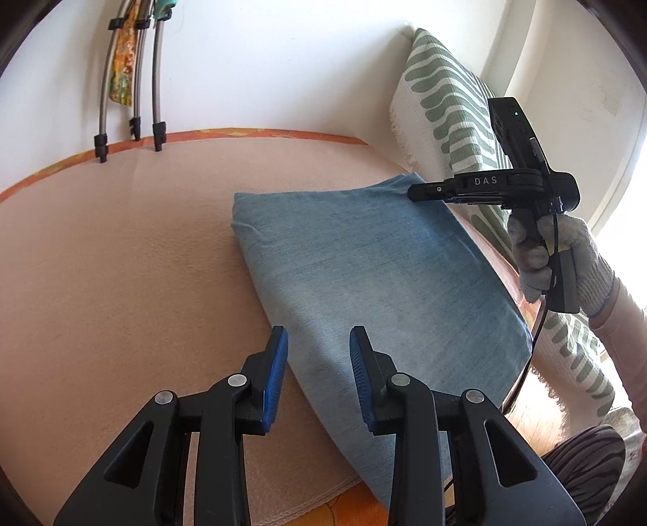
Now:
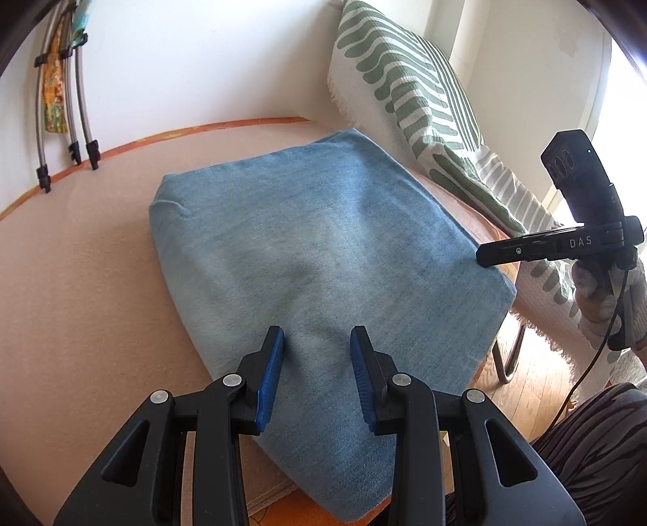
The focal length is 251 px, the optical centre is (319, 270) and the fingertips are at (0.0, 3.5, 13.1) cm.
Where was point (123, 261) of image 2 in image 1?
[206, 260]
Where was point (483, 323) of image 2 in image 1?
[505, 376]
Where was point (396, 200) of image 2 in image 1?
[447, 257]
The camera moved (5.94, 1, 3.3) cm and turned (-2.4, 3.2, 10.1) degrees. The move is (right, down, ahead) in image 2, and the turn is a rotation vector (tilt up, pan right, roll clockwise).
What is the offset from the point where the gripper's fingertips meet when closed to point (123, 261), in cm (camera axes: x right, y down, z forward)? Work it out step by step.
Same point in image 1: (206, 260)
Lens distortion: too large to triangulate
Depth by eye ≈ 17.2 cm
Right of the camera ≈ -17.3 cm
Down from the camera ≈ -0.8 cm
From the fingertips = (right, down, depth) − fingertips = (-17.3, -0.8, 17.2) − (0.0, 3.5, 13.1) = (-17.3, -4.3, 4.1) cm
Between the fingers? no
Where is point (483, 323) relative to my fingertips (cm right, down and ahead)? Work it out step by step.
Same point in image 1: (505, 376)
Lens distortion: too large to triangulate
Depth by eye ≈ 15.5 cm
Right of the camera ≈ 12.3 cm
Down from the camera ≈ 3.9 cm
From the fingertips = (right, down, depth) − fingertips = (12.3, 3.9, 15.5) − (0.0, 3.5, 13.1) = (12.3, 0.4, 2.4) cm
Between the fingers? no
